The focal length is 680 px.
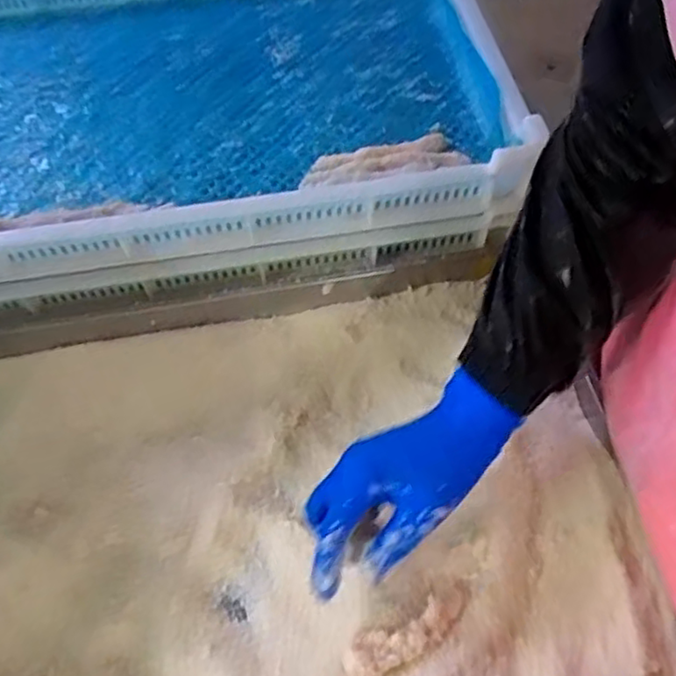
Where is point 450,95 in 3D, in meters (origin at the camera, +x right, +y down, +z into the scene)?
(0.107, -0.229, 0.644)

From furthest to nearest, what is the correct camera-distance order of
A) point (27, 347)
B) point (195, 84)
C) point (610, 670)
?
point (195, 84) > point (27, 347) > point (610, 670)

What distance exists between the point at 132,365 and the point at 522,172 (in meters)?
0.366

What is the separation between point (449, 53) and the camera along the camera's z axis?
676 mm

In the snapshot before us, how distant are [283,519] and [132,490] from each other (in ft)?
0.423

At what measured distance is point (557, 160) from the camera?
0.417 m

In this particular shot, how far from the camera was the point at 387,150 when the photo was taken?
0.586 metres

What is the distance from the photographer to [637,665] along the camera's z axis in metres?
0.415

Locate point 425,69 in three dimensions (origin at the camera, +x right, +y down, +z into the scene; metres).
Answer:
(0.086, -0.261, 0.667)

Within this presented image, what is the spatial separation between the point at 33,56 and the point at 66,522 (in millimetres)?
464

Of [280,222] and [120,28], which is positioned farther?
[120,28]

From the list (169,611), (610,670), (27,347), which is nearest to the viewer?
(610,670)

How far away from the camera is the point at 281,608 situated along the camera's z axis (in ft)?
1.651

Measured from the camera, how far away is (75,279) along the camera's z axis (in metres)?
0.563

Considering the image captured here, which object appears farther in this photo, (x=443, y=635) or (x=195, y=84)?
(x=195, y=84)

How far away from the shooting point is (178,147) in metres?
0.615

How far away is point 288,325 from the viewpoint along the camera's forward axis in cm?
60.8

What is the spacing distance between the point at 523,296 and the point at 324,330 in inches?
8.98

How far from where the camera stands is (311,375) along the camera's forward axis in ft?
1.956

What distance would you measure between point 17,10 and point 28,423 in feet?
1.522

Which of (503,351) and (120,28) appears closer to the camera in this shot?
(503,351)

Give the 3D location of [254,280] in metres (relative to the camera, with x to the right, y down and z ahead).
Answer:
(-0.074, -0.051, 0.606)

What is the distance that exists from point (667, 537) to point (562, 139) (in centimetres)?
24.2
